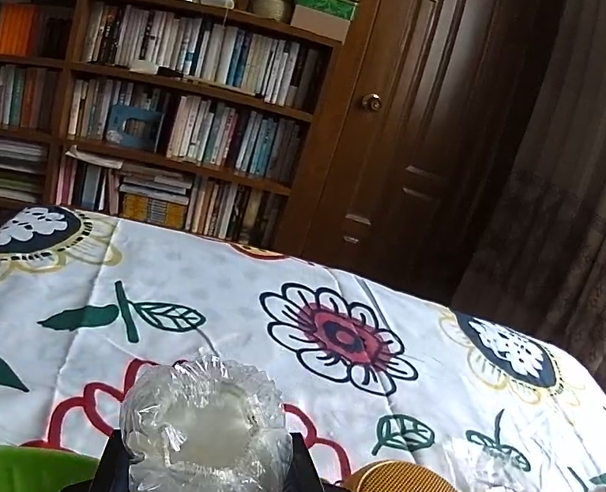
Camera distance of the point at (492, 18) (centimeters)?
169.7 cm
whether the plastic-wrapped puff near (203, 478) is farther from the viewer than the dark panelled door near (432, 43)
nope
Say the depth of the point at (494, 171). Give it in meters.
1.866 m
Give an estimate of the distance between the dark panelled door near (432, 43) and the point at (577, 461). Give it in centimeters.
164.0 cm
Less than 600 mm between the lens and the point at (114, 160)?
nope
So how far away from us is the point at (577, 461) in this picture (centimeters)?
39.4 cm
